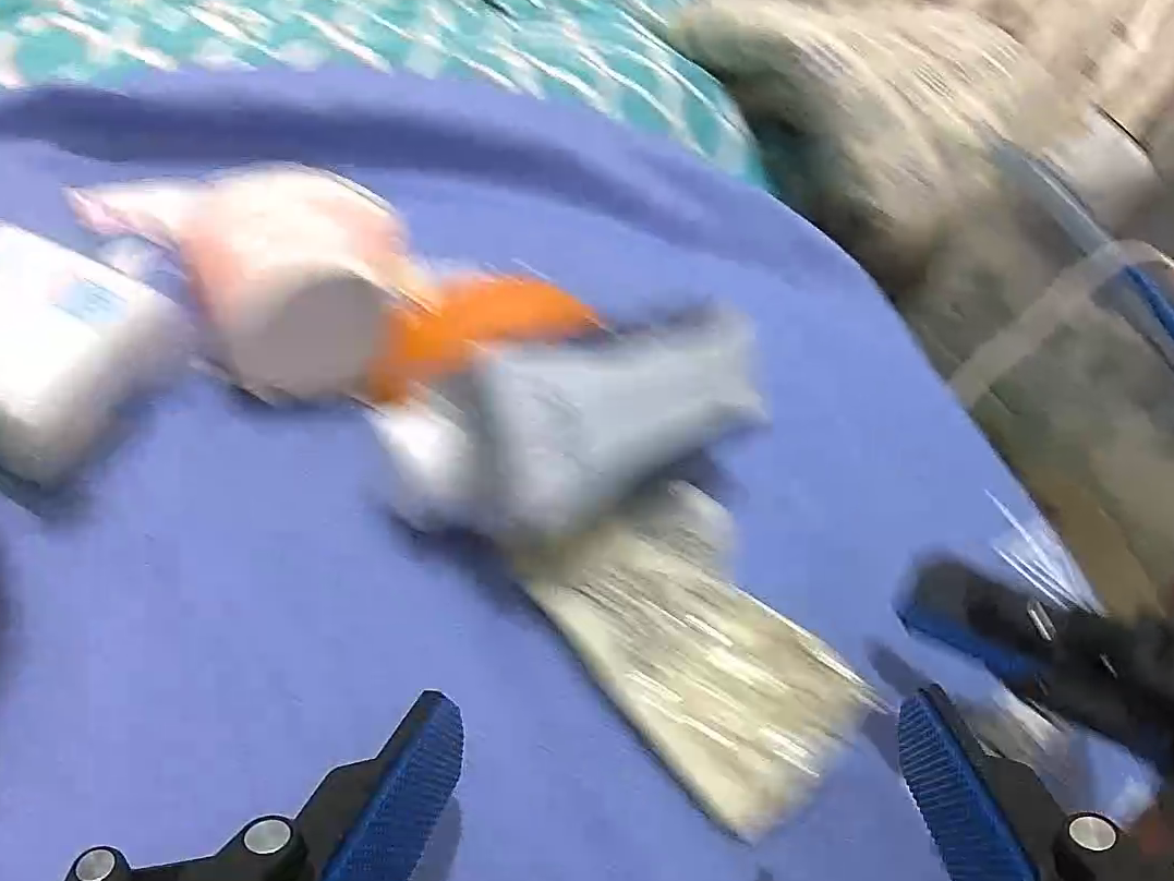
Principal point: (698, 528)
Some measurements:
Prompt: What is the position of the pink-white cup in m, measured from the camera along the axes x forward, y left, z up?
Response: 0.156, 0.110, 0.065

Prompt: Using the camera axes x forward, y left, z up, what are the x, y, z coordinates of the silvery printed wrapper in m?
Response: 0.187, -0.005, -0.036

